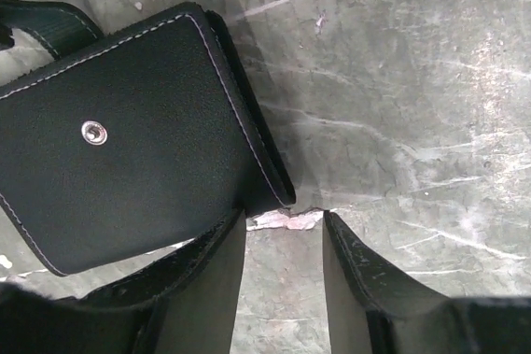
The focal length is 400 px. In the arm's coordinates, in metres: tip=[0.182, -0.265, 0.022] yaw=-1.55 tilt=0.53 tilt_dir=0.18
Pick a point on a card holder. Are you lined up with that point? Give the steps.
Card holder: at (118, 147)
Spot straight below the gripper: (287, 203)
Offset right in the image ≈ -0.057 m
Offset up in the image ≈ 0.027 m
Image right, in the arm's axes = (cos(yaw), sin(yaw)) = (cos(-1.55), sin(-1.55)) = (0.021, -1.000)
Image up, in the arm's axes = (-sin(yaw), cos(yaw)) = (1.000, 0.021)
Move = offset right * image right + offset up * image up = -0.057 * (0.021, -1.000) + 0.027 * (1.000, 0.021) = (0.026, 0.058) m
Target = tip + move = (0.182, -0.265) + (0.026, 0.058) = (0.208, -0.207) m
Distance to move = sqrt(0.026^2 + 0.058^2) = 0.064 m
Lined up (within 0.02 m)? 0.064 >= 0.02, so no
